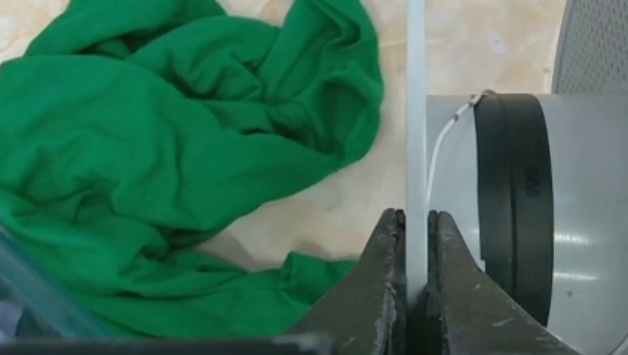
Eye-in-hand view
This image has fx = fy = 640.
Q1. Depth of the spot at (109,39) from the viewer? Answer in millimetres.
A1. 411 millimetres

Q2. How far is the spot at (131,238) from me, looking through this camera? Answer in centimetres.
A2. 34.6 centimetres

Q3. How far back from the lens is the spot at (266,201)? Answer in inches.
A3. 15.0 inches

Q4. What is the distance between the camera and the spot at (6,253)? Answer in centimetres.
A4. 33.3 centimetres

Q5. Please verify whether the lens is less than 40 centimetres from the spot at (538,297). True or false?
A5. true

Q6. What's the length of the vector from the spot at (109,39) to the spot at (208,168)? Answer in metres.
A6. 0.111 metres

